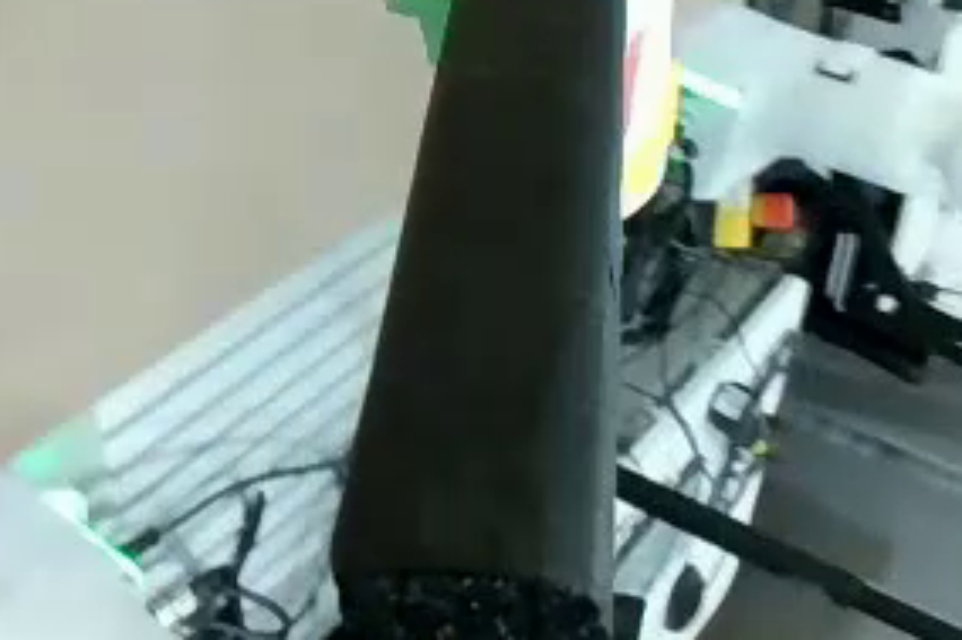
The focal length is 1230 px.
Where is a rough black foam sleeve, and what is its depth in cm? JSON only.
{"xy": [469, 553], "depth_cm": 8.4}
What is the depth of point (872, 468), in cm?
379.5
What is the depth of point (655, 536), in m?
1.267
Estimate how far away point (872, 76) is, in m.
1.005
